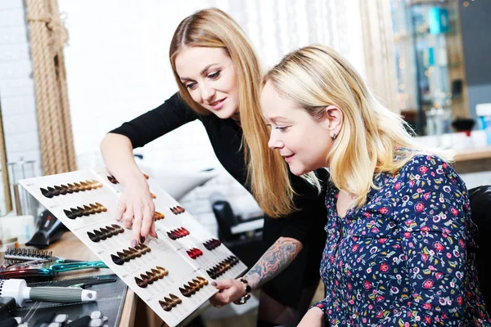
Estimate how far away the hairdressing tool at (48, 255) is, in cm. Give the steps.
Edge pixels: (4, 257), (82, 260)
Actual size across the line of sight: about 21.1 cm
Size in pixels = sqrt((82 - 4)^2 + (260 - 257)^2) = 78 px
Focal length: about 540 px
Distance from the camera = focal length * actual size / size in pixels = 540 * 21.1 / 78 = 146.1 cm
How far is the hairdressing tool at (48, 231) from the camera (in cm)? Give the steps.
Edge pixels: (53, 215), (26, 245)
Actual size across the line of sight: about 14.4 cm
Size in pixels = sqrt((53 - 26)^2 + (245 - 215)^2) = 40 px
Distance from the camera = focal length * actual size / size in pixels = 540 * 14.4 / 40 = 194.4 cm
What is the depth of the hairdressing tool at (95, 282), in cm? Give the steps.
Edge pixels: (71, 286), (114, 277)
Actual size across the line of sight: about 10.1 cm
Size in pixels = sqrt((114 - 71)^2 + (286 - 277)^2) = 44 px
Distance from the camera = focal length * actual size / size in pixels = 540 * 10.1 / 44 = 124.0 cm
